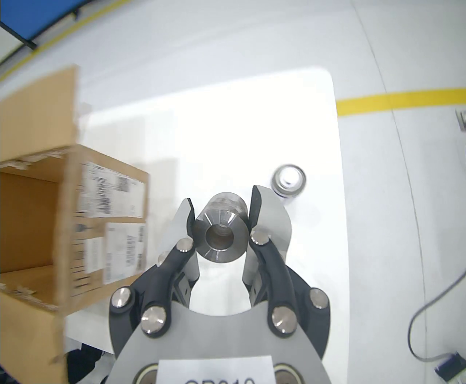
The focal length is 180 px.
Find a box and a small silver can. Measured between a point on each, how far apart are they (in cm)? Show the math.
Box: pixel (73, 207), depth ≈ 22.3 cm
Small silver can: pixel (288, 179), depth ≈ 20.9 cm
Gap in the image plane ≈ 27.6 cm
Depth gap = 22.3 − 20.9 = 1.4 cm
Distance = √(gap in the image plane² + depth gap²) = √(27.6² + 1.4²) = 27.6 cm
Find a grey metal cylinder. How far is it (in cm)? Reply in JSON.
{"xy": [220, 231], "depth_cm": 10.7}
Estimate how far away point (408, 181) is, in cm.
74.5
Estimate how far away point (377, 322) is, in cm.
66.3
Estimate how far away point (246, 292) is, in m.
0.300
